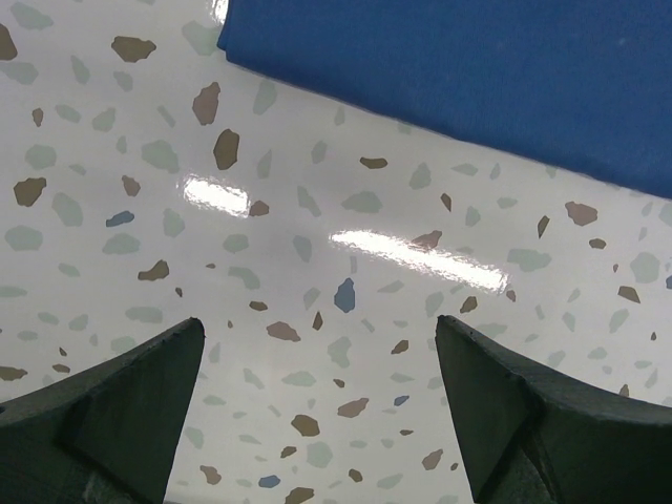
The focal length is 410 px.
left shift needed to align gripper with the cloth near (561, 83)? (Y/N)
N
Along the approach direction, how far must the gripper still advance to reach the cloth? Use centimetres.
11.0 cm
